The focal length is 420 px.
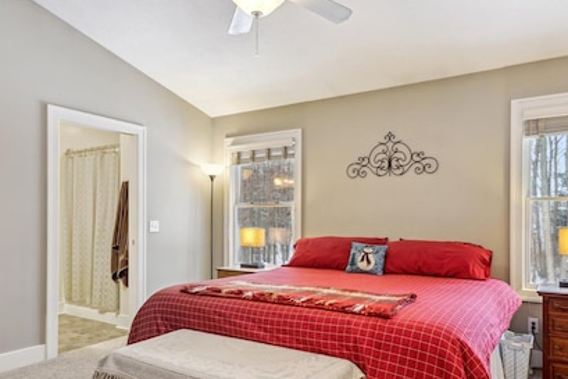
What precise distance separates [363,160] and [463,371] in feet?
9.34

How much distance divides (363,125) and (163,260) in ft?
8.53

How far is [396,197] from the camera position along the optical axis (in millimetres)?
3975

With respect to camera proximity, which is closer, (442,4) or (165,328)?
(165,328)

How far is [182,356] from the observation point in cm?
186

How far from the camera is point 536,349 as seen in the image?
3131 millimetres

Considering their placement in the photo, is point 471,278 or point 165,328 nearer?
point 165,328

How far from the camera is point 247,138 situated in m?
5.02

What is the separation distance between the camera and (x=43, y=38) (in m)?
3.72

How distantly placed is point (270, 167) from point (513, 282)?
111 inches

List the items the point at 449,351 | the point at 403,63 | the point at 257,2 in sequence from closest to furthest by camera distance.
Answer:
the point at 449,351 → the point at 257,2 → the point at 403,63

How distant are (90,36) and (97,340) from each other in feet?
9.46

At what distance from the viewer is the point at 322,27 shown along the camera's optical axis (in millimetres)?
3378

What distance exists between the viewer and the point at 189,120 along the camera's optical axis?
5060 millimetres

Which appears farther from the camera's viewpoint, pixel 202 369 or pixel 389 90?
pixel 389 90

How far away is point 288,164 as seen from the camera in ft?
15.7

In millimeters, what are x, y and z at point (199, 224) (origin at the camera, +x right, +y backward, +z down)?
(-1015, -5111, 435)

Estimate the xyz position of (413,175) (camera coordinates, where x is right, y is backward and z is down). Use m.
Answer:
(1.23, -3.90, -0.12)

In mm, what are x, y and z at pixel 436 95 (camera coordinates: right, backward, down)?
(1407, -3822, -855)

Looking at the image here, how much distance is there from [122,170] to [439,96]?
3356mm

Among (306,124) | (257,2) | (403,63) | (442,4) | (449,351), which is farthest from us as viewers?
(306,124)

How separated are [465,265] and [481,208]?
26.6 inches

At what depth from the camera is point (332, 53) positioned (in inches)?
145
